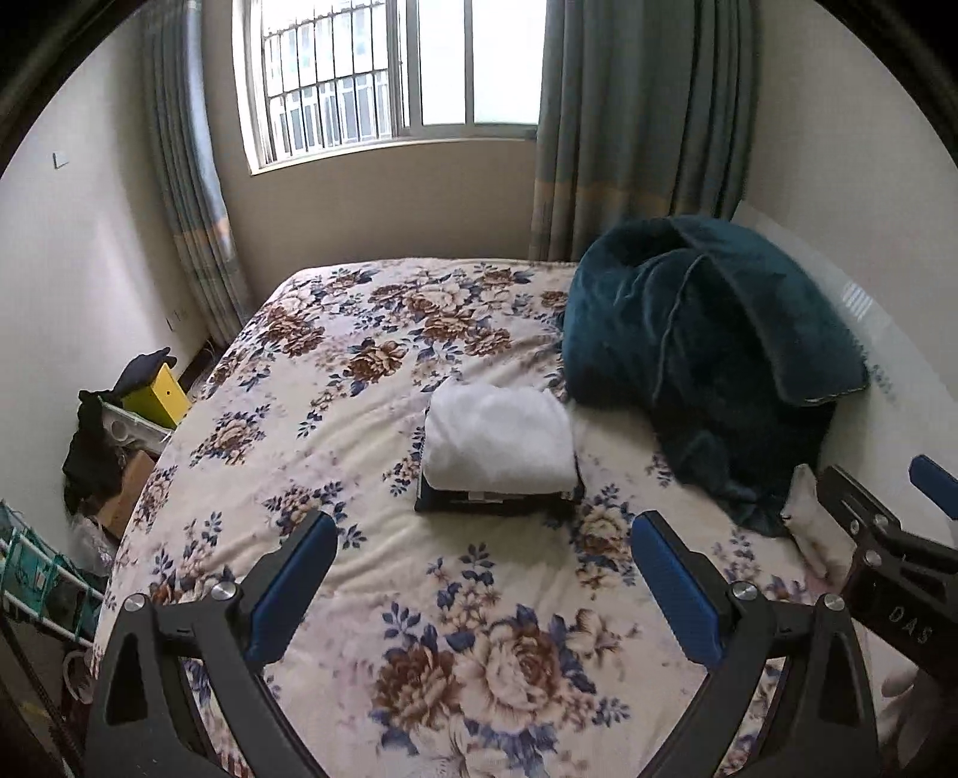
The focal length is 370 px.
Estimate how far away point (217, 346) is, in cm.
170.4
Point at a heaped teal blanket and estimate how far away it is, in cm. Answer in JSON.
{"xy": [693, 322], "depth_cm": 71.0}
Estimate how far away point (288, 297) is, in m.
1.145
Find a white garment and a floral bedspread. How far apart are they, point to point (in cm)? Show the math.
White garment: pixel (490, 438), depth ≈ 64.2 cm
Floral bedspread: pixel (467, 647), depth ≈ 45.7 cm
Gap across the image ≈ 30.2 cm
Depth gap = 64.2 - 45.7 = 18.5 cm
Distance = √(gap across the image² + depth gap²) = √(30.2² + 18.5²) = 35.4 cm
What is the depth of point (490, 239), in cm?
145.6
